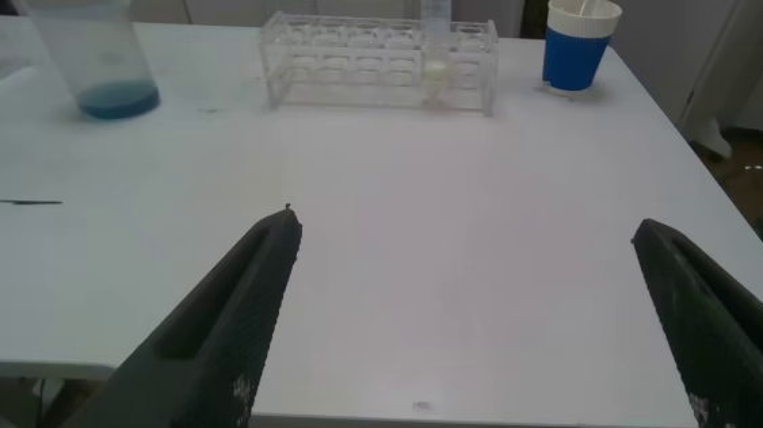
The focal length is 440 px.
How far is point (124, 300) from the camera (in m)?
0.281
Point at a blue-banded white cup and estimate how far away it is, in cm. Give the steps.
Position in the image: (583, 19)
Edge pixels: (547, 44), (605, 49)
Apparent span = sqrt((605 - 547)^2 + (49 - 44)^2) = 58 px
Actual span: about 6.2 cm
Distance from the camera = focal length * actual span / apparent span = 440 * 6.2 / 58 = 47.0 cm
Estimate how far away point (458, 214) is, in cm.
35.3
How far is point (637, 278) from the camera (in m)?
0.309
